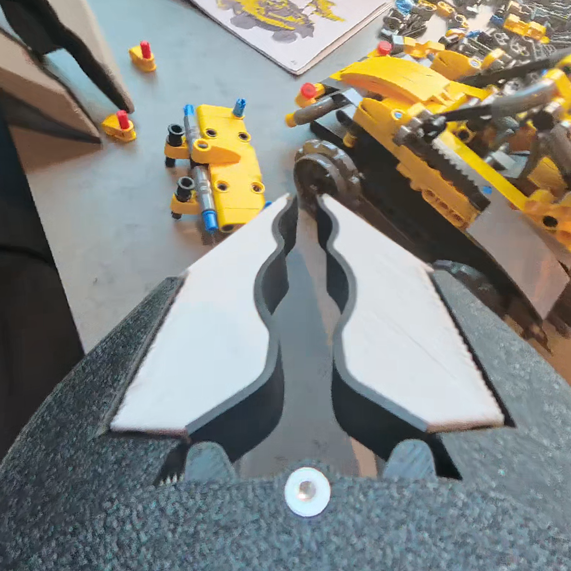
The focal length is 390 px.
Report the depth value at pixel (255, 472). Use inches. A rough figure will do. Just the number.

6

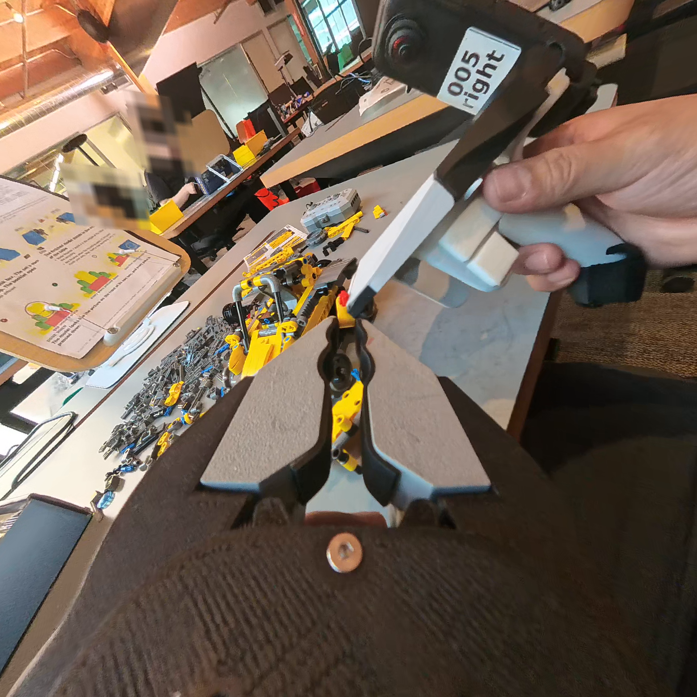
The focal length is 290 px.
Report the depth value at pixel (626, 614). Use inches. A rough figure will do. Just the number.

6

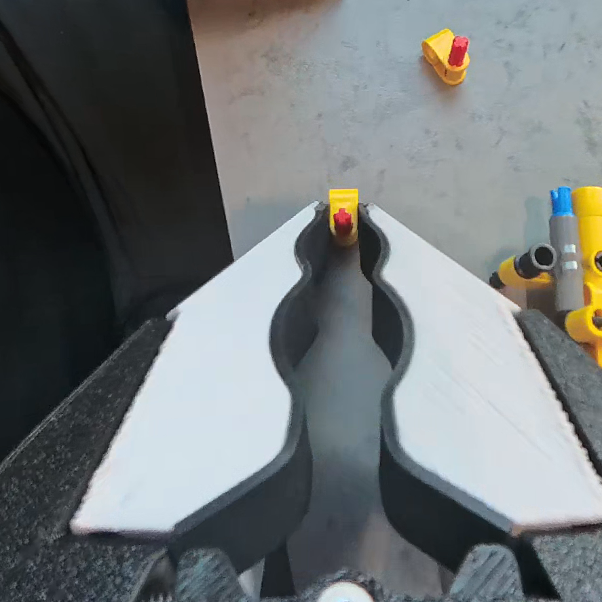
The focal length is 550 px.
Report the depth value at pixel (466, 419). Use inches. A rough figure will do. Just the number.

3

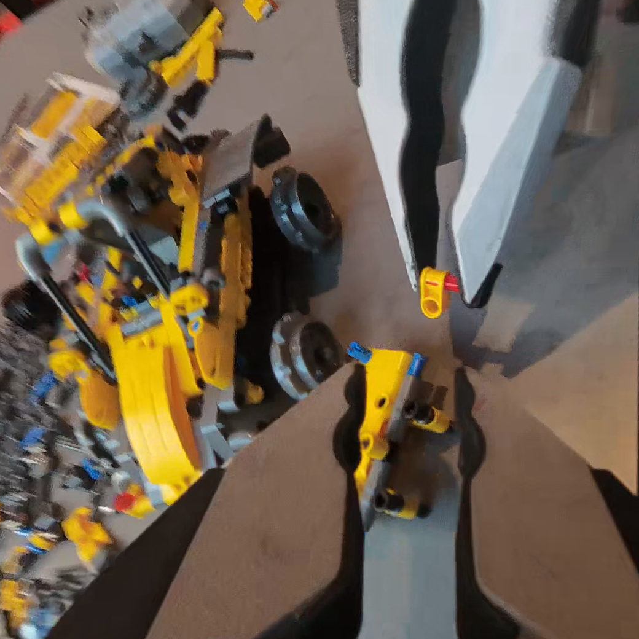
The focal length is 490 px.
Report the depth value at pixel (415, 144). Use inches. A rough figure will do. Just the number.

6

